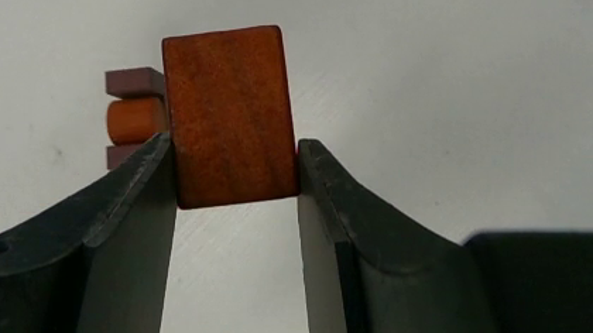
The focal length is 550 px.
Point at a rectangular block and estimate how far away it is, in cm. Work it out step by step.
Location: (226, 116)
Edge pixels: (219, 31), (239, 202)
Span in the image = √((239 - 219)² + (202 - 31)²) = 172 px
Physical span ≈ 4.3 cm
Distance from the camera = focal length · physical span / span in the image = 550 · 4.3 / 172 = 13.8 cm
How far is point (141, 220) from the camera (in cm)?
10.2
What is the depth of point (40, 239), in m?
0.079
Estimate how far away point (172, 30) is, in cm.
46.5
